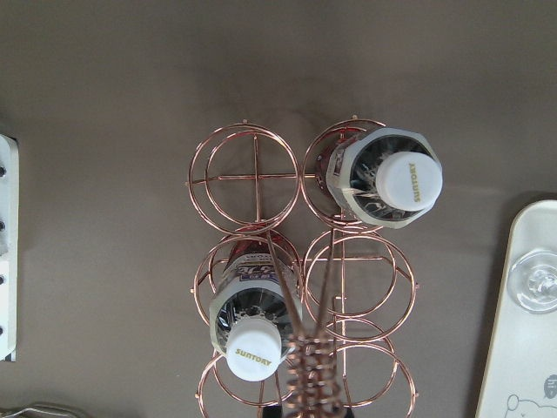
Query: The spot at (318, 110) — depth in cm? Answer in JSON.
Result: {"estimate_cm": 40.7}
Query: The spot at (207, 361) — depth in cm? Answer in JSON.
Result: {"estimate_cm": 45.6}
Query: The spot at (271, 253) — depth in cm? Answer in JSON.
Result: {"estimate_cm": 33.1}
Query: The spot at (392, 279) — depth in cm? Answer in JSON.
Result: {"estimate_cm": 42.7}
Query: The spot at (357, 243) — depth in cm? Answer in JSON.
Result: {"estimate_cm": 42.6}
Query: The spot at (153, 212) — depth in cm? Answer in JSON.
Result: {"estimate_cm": 43.2}
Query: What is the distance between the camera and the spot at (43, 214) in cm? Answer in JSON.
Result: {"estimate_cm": 43.8}
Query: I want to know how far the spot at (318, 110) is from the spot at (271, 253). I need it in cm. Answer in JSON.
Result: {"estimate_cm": 16.2}
